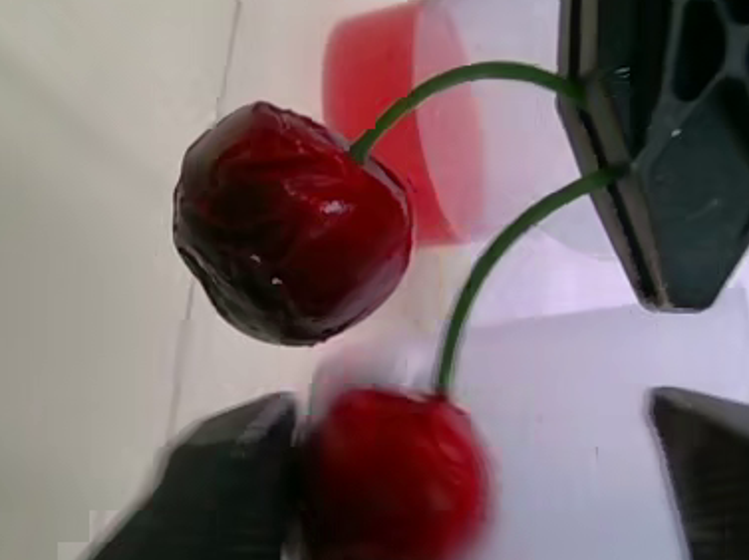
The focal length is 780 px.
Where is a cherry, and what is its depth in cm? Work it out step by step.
Pixel: (291, 231)
Endpoints: (224, 319), (343, 141)
Size in pixels = sqrt((343 - 224)^2 + (319 - 141)^2) = 214 px
Actual size ≈ 2.8 cm
Distance = focal length * actual size / size in pixels = 780 * 2.8 / 214 = 10.2 cm
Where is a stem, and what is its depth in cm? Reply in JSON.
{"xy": [573, 92], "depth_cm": 9.3}
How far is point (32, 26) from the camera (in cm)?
26.0
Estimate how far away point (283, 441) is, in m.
0.097
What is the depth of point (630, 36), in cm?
8.1
